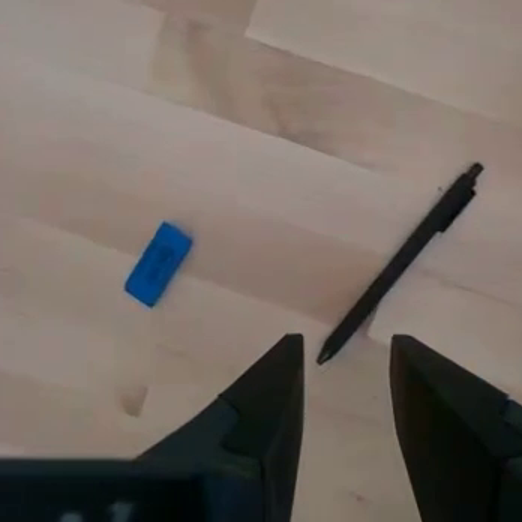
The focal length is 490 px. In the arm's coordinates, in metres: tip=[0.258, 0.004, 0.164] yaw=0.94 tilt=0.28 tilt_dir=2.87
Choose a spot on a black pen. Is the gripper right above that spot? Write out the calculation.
Black pen: pixel (399, 263)
Going straight down, the gripper lands at: (359, 271)
Gap right in the picture ~ 0.022 m
Gap up in the picture ~ 0.005 m
Picture right, in the arm's axes = (cos(yaw), sin(yaw)) = (cos(0.94), sin(0.94)) = (0.590, 0.808)
Picture up, in the arm's axes = (-sin(yaw), cos(yaw)) = (-0.808, 0.590)
Move = gap right * picture right + gap up * picture up = 0.022 * (0.590, 0.808) + 0.005 * (-0.808, 0.590) = (0.009, 0.021) m
New position = tip + move = (0.258, 0.004) + (0.009, 0.021) = (0.267, 0.025) m
Distance to move = sqrt(0.009**2 + 0.021**2) = 0.023 m
Lined up (within 0.02 m)? 0.023 >= 0.02, so no
